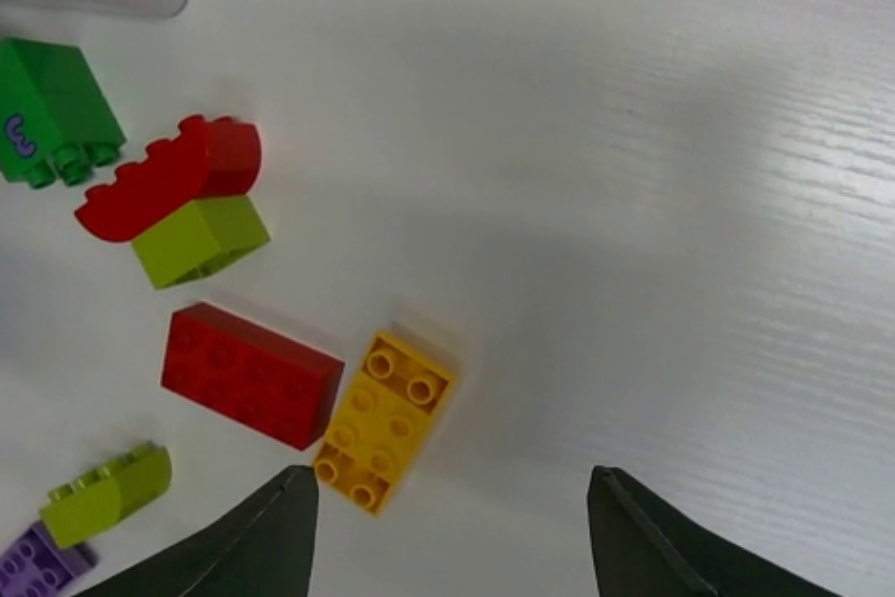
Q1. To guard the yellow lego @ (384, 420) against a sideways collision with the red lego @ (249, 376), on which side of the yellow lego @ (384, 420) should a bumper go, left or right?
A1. left

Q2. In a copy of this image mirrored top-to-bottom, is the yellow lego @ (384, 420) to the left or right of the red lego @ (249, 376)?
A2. right

